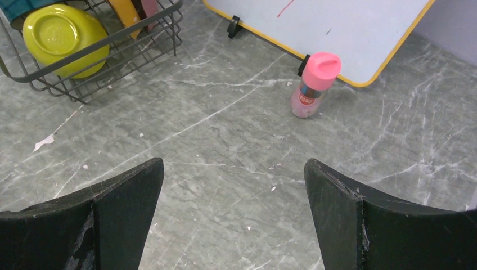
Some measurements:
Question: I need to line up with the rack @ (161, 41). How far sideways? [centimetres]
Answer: left 14.3 cm

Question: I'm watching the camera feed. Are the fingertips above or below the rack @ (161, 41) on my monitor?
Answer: below

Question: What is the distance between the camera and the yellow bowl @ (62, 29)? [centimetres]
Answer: 35.1 cm

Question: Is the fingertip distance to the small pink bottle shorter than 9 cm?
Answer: no

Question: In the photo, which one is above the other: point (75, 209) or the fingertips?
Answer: the fingertips

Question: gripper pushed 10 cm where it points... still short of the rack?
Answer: yes

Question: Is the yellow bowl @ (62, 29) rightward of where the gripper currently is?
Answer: no

